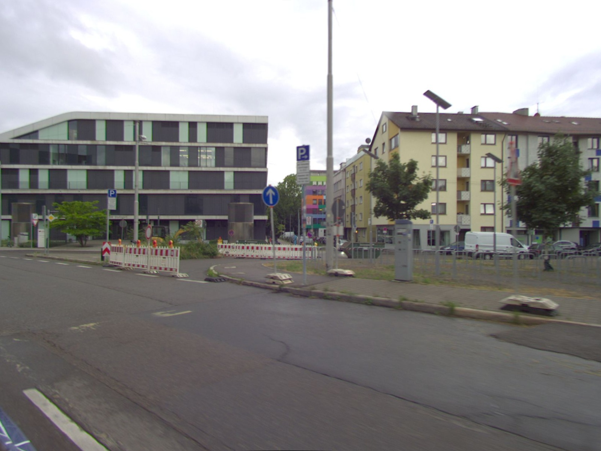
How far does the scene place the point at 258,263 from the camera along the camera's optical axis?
30.1 meters

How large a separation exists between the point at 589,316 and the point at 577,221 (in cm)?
1398

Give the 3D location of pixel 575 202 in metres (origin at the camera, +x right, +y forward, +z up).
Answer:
(12.72, 17.79, 1.07)

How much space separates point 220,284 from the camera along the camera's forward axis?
13.2m

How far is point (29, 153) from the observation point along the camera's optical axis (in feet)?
177

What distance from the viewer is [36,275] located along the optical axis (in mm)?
19164

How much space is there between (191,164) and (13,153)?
25729 millimetres

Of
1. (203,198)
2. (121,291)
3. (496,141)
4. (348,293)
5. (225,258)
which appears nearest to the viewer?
(348,293)

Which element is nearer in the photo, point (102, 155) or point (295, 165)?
point (295, 165)

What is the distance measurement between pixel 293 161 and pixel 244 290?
4087 mm

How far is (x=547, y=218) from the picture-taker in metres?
17.3

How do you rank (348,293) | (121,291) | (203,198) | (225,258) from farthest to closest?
(203,198) > (225,258) > (121,291) > (348,293)

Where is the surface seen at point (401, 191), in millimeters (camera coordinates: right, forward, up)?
(4632, 17405, 1505)

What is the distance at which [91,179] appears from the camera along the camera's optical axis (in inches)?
2156

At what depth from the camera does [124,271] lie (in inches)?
664

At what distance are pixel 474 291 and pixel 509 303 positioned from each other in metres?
2.45

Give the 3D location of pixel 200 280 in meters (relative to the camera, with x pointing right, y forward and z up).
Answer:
(-4.38, 16.30, -2.33)

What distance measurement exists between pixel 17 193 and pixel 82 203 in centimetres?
978

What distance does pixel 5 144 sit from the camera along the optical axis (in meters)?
53.5

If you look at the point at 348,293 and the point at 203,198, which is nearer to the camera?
the point at 348,293

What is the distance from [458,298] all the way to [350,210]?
62178 millimetres

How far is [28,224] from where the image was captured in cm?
4735

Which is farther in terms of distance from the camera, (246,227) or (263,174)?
(263,174)
